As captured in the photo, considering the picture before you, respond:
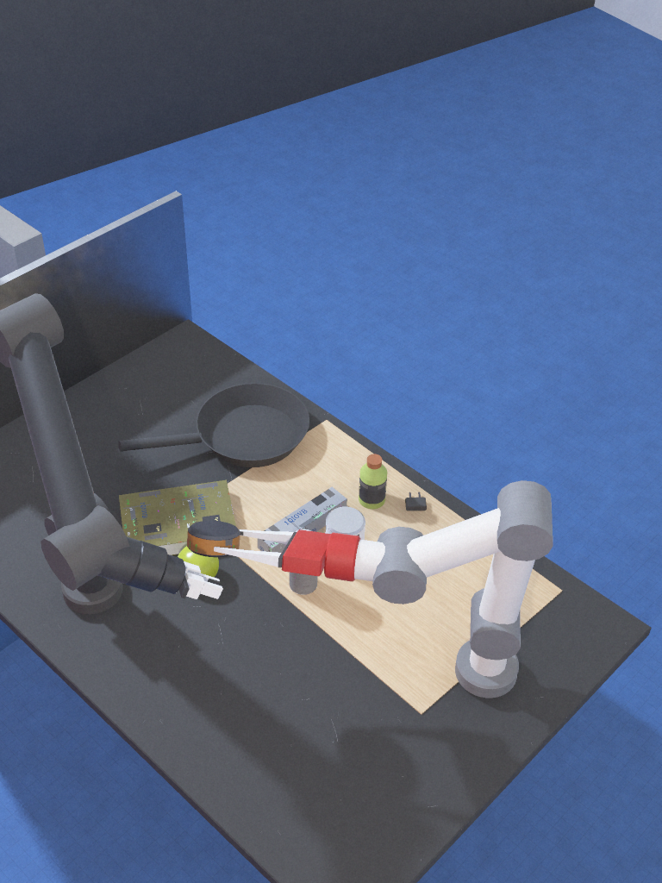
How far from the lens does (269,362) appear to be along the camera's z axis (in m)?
3.674

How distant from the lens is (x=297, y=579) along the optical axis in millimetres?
2121

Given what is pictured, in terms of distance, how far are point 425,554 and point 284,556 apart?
0.219 m

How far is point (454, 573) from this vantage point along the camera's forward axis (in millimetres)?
2201

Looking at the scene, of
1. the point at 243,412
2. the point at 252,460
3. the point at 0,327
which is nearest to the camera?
the point at 0,327

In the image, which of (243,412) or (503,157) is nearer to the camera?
(243,412)

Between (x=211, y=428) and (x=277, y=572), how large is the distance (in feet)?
1.382

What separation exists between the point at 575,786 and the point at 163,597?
1110 millimetres

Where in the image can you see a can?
(212,537)

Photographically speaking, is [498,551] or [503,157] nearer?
[498,551]

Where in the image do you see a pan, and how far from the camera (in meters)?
(242, 426), 2.477 meters

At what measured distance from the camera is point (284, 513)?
7.556ft

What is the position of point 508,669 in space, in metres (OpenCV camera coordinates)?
(0.309, 0.398, 2.003)

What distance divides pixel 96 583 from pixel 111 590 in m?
0.035

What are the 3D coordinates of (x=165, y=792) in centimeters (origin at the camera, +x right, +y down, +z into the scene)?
(-37.5, 79.3, 259.4)

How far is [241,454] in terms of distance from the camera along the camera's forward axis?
241.4 centimetres

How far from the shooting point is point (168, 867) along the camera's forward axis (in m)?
2.470

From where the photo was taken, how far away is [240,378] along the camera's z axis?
2598 millimetres

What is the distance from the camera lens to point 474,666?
199.5cm
